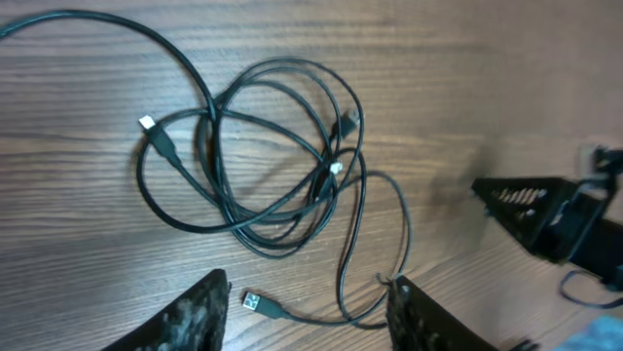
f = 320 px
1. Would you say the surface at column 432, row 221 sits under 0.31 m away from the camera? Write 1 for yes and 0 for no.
0
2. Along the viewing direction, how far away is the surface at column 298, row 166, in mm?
I'd estimate 294 mm.
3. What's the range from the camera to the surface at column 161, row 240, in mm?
Looks like 240 mm.
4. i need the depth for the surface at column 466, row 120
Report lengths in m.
0.413 m.
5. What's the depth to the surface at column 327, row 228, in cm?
Close to 31.9 cm.
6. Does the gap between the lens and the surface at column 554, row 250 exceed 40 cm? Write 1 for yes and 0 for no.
0
